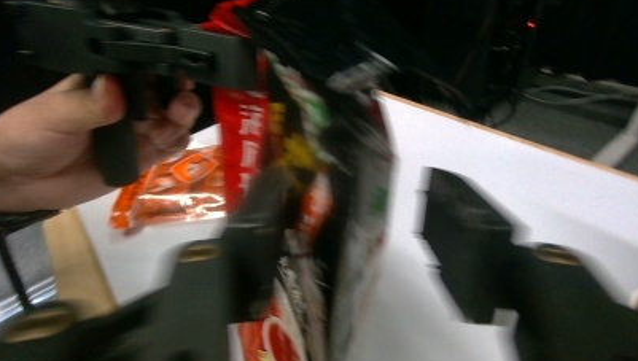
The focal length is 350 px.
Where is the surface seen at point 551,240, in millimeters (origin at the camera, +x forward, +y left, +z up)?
(336, -228, -59)

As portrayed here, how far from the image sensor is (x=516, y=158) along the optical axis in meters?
0.444

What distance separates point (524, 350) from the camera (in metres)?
0.062

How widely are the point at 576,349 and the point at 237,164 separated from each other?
0.158 m

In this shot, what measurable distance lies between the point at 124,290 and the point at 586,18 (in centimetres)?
229.2

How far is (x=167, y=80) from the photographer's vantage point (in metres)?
0.204

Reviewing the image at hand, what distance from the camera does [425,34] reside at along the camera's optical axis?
150.9 cm

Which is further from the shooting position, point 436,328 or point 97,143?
point 436,328

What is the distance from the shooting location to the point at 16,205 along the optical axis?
0.228 metres

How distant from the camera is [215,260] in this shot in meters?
0.068

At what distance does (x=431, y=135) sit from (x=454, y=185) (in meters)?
0.444

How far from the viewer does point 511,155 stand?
44.9 centimetres

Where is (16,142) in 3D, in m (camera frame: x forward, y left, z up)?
(0.196, 0.172, 0.022)

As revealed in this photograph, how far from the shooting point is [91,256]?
0.418 metres

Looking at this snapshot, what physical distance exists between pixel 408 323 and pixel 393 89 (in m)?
1.567

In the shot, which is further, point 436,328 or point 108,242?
point 108,242

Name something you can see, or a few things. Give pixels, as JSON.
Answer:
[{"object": "bag", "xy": [319, 186]}]

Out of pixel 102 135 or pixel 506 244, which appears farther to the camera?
pixel 102 135
